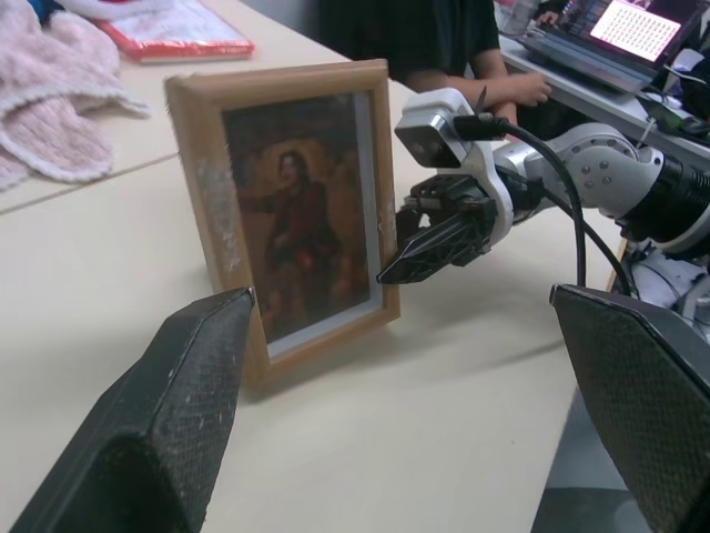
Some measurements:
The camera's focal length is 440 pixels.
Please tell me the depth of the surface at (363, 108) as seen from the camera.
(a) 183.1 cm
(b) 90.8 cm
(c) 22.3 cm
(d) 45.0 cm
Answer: (c)
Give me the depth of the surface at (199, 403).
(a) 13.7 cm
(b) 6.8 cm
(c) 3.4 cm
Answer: (b)
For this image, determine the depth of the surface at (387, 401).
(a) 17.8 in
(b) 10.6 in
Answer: (b)
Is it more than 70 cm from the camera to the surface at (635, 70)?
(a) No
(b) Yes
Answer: (b)
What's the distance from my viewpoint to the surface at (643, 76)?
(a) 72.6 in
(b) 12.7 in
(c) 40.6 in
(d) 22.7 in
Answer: (c)
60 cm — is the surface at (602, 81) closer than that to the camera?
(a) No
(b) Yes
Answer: (a)
